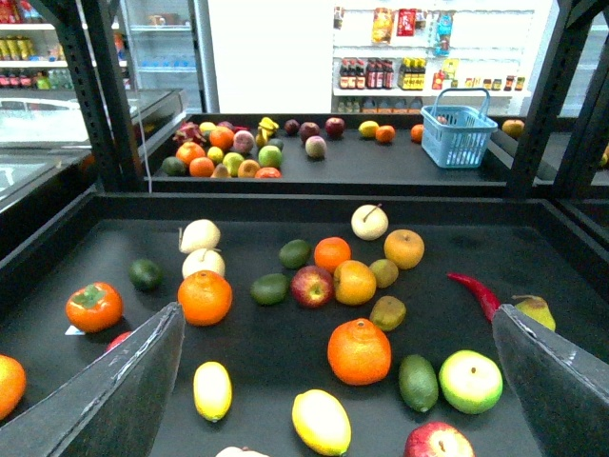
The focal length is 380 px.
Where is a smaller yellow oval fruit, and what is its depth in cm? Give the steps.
Position in the image: (211, 390)
Edge pixels: (212, 361), (212, 422)
Size in the image = 422 − 361 = 61 px
True size ≈ 8.4 cm
Distance = focal length × true size / size in the image = 380 × 8.4 / 61 = 52.3 cm
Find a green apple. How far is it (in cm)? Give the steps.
Position in the image: (471, 382)
Edge pixels: (454, 406), (487, 357)
Size in the image = √((487 − 454)² + (406 − 357)²) = 59 px
True size ≈ 8.7 cm
Distance = focal length × true size / size in the image = 380 × 8.7 / 59 = 56.0 cm
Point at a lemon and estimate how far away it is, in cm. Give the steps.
Position in the image: (323, 421)
Edge pixels: (292, 423), (349, 423)
Size in the image = 349 − 292 = 57 px
True size ≈ 7.7 cm
Distance = focal length × true size / size in the image = 380 × 7.7 / 57 = 51.3 cm
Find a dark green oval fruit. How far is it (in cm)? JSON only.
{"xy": [418, 382], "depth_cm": 53.3}
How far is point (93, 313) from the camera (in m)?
0.636
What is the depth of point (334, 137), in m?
1.572
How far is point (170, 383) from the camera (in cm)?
9.4
